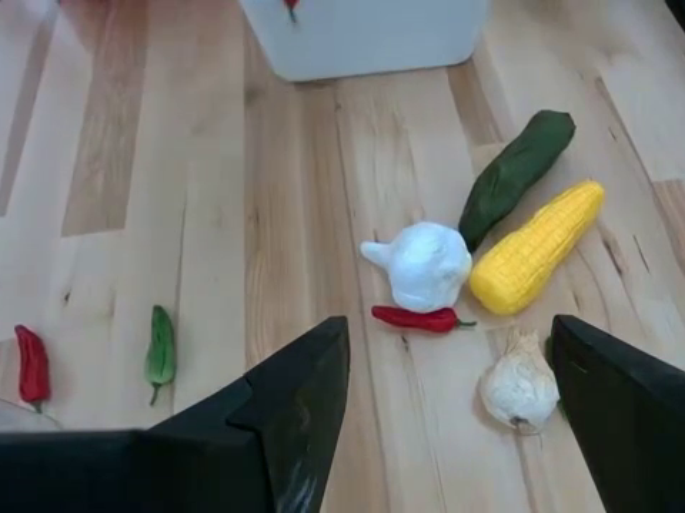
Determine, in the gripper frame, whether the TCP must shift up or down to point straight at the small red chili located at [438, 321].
Down.
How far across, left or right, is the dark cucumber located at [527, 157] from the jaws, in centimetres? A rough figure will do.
Right by 7cm.
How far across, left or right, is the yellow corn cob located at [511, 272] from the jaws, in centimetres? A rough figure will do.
Right by 5cm.
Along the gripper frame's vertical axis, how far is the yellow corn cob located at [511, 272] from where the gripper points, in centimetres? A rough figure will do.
Down by 5cm.
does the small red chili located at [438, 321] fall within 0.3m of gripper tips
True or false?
True.
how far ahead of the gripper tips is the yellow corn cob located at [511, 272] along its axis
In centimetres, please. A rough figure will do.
17cm.
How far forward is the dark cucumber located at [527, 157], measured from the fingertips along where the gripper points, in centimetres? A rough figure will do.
23cm.
